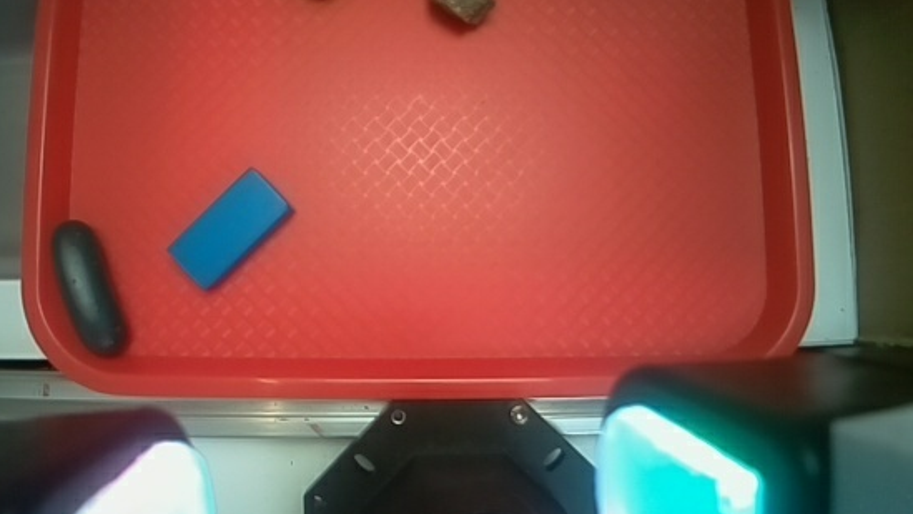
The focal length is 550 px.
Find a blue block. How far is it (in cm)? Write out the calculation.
Pixel: (231, 228)
Endpoints: (185, 273), (273, 188)
Size in pixels = sqrt((273 - 185)^2 + (273 - 188)^2) = 122 px
Actual size ≈ 6.8 cm
Depth = focal length * actual size / size in pixels = 550 * 6.8 / 122 = 30.7 cm
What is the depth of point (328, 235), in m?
0.311
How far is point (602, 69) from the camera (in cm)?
32.1
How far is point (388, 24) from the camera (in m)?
0.321
